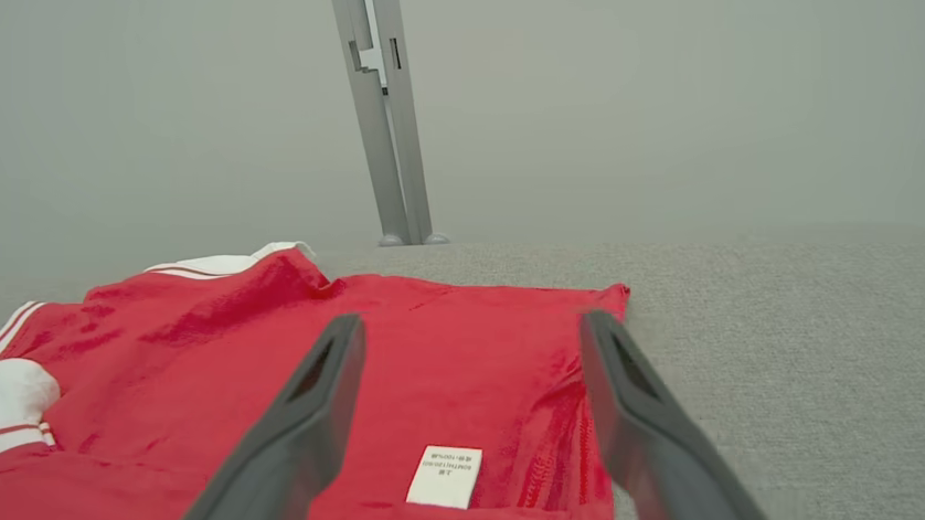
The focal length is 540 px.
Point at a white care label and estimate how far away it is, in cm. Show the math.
Location: (445, 478)
Edge pixels: (415, 472), (475, 479)
Apparent size = sqrt((475 - 415)^2 + (479 - 472)^2) = 60 px
Physical size: about 2.7 cm
Distance = focal length * physical size / apparent size = 540 * 2.7 / 60 = 24.3 cm
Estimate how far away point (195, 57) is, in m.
0.70
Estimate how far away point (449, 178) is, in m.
0.74
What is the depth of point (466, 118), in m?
0.69
